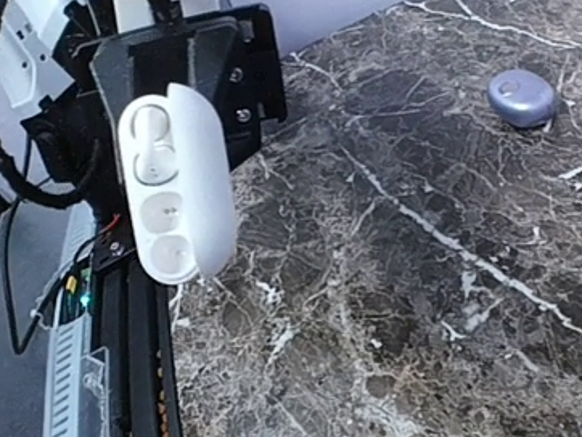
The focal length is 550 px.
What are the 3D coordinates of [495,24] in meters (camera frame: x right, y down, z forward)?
(0.211, -0.208, 0.529)

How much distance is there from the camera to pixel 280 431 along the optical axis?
0.299 m

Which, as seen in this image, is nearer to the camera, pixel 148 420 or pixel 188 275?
pixel 188 275

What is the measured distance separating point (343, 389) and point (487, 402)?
8.4 centimetres

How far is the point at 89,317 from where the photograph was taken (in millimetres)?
457

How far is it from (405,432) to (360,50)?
456 mm

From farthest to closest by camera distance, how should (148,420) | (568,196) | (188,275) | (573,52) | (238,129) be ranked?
(573,52)
(148,420)
(568,196)
(238,129)
(188,275)

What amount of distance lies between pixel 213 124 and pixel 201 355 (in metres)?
0.235

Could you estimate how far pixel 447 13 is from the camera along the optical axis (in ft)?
1.941

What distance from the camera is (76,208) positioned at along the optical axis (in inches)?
24.78

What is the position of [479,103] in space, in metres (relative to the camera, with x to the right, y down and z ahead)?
(0.158, -0.099, 0.440)

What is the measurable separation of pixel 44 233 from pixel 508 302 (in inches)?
21.15

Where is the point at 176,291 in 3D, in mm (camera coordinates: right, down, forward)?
(-93, 58, 433)

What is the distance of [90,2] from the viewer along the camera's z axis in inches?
13.22

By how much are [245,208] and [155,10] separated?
24.3 centimetres

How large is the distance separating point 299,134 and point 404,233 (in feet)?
0.638

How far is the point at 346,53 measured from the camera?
61.4 centimetres

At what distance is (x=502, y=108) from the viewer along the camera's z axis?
0.393 m

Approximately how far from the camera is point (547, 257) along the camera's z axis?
0.992 ft

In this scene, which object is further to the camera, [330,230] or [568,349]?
[330,230]

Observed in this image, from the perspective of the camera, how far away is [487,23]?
537mm

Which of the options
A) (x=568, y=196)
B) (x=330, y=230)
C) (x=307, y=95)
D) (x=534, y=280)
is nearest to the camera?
(x=534, y=280)

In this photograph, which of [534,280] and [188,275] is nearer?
[188,275]
